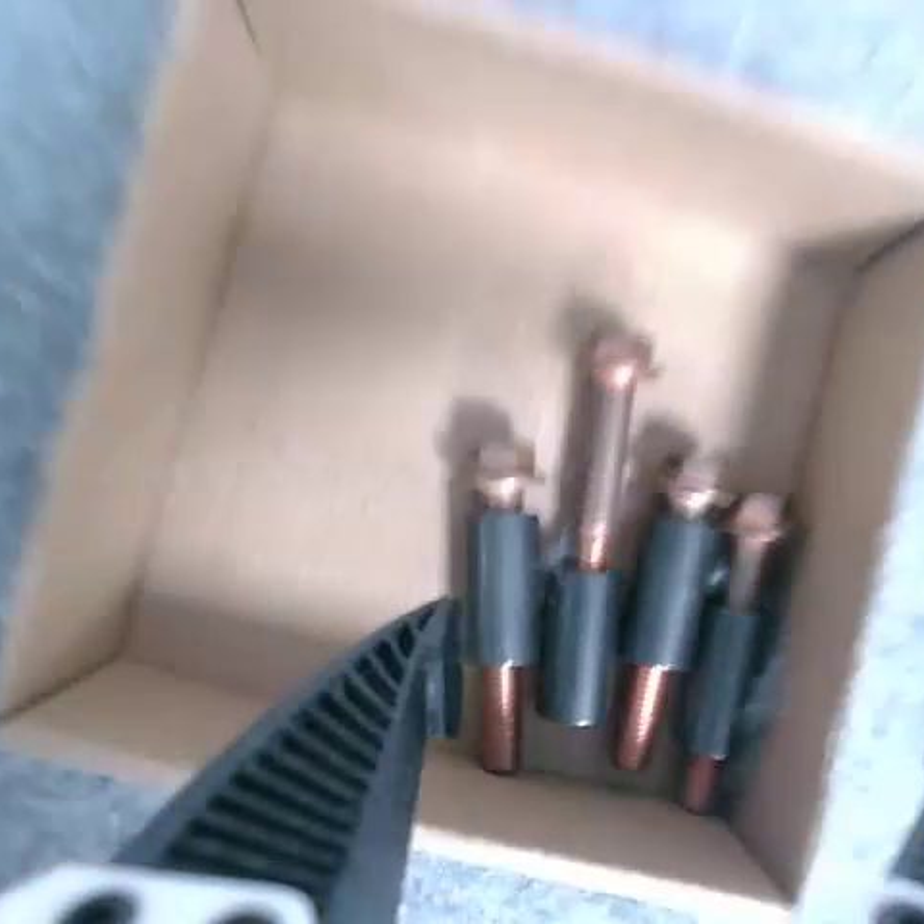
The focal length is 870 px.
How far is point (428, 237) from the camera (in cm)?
21.2
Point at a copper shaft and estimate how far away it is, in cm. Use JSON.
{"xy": [649, 682], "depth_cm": 20.2}
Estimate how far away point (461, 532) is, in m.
0.212
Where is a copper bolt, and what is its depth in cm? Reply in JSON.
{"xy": [622, 355], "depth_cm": 20.5}
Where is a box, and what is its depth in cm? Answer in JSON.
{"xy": [391, 201], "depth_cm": 21.2}
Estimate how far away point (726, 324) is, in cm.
21.8
